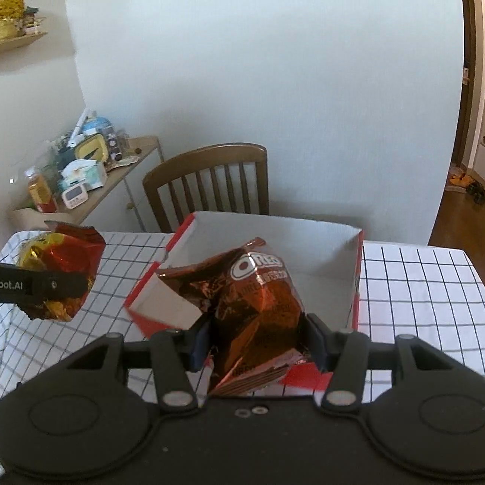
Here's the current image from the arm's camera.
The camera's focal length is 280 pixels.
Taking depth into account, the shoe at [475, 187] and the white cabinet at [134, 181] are 2652 millimeters apart.
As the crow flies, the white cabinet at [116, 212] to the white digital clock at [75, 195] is 162 millimeters.
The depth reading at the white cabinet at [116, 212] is 835 millimeters.
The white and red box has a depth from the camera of 442 millimeters.
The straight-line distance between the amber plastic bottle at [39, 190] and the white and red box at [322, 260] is 802 millimeters.
